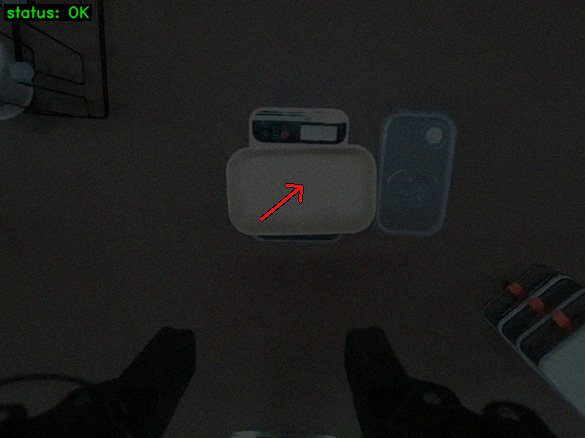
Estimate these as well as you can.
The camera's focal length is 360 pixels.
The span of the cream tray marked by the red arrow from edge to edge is 12.9 centimeters.
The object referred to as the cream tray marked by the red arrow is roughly 19.9 centimeters long.
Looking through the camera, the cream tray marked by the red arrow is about 51.9 centimeters away.
